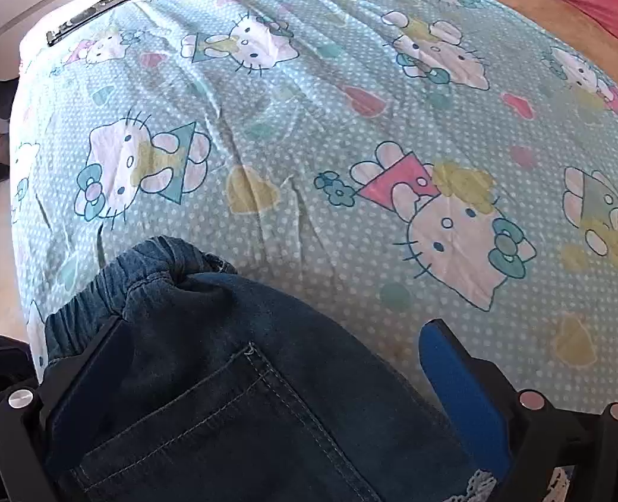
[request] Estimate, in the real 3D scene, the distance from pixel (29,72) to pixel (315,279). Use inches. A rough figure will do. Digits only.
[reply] 19
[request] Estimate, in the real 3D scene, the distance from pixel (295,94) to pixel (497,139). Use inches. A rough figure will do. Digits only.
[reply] 6
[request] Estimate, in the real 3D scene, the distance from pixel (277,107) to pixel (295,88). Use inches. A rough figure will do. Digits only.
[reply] 1
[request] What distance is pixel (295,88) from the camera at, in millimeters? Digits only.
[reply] 265
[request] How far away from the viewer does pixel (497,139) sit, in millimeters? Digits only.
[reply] 232
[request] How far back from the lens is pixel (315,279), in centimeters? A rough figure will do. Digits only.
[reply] 19
